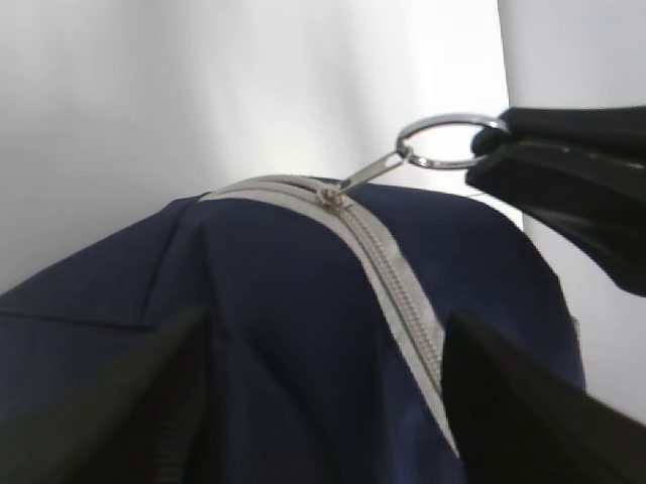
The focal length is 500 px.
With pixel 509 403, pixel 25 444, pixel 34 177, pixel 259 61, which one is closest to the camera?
pixel 25 444

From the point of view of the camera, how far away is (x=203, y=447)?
0.364 feet

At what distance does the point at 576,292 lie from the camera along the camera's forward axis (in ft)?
2.134

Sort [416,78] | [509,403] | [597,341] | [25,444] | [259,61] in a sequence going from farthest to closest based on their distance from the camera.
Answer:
[597,341] > [416,78] > [259,61] > [509,403] > [25,444]

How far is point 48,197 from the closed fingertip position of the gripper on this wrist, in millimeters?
171

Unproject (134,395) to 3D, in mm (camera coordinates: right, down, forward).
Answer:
(-29, 26, 77)

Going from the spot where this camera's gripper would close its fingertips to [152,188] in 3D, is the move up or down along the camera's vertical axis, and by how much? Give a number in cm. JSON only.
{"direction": "up", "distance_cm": 5.2}

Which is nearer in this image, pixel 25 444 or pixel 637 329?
pixel 25 444

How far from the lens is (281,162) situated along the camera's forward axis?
0.332 m

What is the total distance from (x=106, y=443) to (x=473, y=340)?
6.9 cm

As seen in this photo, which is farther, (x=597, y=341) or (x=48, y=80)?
(x=597, y=341)

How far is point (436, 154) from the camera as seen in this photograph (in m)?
0.486

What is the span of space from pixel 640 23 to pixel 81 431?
640mm

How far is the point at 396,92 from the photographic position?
43.7 cm

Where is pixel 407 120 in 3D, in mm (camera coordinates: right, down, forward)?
(76, -95, 450)

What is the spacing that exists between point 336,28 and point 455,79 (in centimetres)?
19.1

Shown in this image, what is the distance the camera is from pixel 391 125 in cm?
43.0

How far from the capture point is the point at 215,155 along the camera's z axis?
0.294 meters

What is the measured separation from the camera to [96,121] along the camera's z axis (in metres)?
0.244

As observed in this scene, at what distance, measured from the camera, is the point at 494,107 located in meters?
0.592

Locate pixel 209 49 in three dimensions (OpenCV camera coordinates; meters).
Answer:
(-0.067, -0.104, 0.294)

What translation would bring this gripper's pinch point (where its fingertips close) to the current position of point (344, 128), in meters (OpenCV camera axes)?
(0.014, -0.107, 0.262)

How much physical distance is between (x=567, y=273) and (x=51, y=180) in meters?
0.613

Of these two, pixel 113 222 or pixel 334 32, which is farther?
pixel 334 32

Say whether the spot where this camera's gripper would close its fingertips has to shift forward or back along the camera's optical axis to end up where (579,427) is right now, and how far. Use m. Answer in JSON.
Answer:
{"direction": "back", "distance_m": 0.050}

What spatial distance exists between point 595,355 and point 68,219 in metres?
0.677

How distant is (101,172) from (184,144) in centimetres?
5.0
